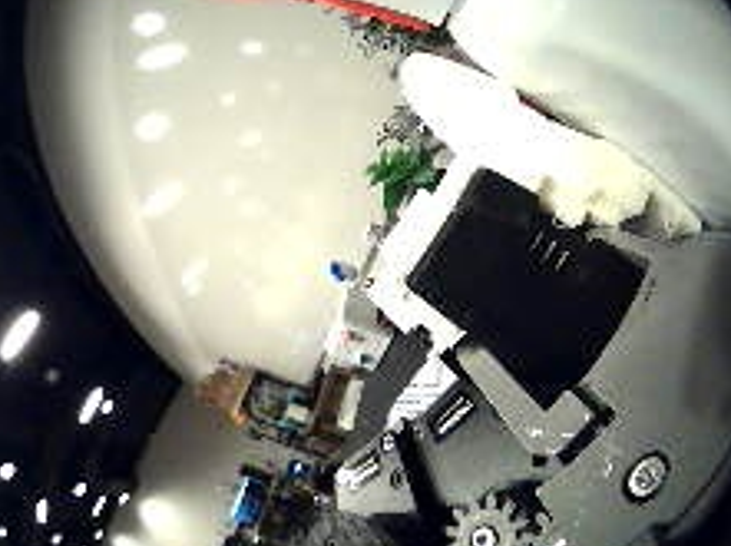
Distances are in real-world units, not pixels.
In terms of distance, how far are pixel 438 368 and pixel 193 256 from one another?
1.476 metres

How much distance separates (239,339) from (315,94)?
1.881 metres

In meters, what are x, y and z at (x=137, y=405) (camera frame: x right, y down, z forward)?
(-4.566, 2.946, 3.558)

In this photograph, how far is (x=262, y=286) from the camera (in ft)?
4.196

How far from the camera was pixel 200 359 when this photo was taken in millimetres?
2676

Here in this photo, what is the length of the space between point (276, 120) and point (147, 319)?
3.246 m

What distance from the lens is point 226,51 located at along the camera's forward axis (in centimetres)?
50.4

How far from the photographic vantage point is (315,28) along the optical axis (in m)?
0.456

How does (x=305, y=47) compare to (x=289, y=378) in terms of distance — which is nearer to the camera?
(x=305, y=47)

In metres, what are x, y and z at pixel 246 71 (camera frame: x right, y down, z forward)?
(-0.351, -0.610, 0.555)

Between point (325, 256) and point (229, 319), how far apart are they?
3.739 ft

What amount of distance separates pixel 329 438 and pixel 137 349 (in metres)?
4.583

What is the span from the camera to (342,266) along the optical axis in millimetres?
739

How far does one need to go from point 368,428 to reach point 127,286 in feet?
9.728

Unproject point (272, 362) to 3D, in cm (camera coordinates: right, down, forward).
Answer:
(-76.9, 77.7, 200.3)

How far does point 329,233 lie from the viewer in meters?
0.942

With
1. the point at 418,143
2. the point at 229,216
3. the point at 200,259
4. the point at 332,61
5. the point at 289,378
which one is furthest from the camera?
the point at 289,378

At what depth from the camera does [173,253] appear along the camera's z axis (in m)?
1.289

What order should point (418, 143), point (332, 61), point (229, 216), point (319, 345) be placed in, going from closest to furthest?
point (418, 143) < point (332, 61) < point (229, 216) < point (319, 345)

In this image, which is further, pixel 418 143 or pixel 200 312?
pixel 200 312

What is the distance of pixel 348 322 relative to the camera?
2.482 ft

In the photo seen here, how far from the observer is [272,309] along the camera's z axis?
1417 mm

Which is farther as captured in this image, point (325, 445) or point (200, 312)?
point (200, 312)
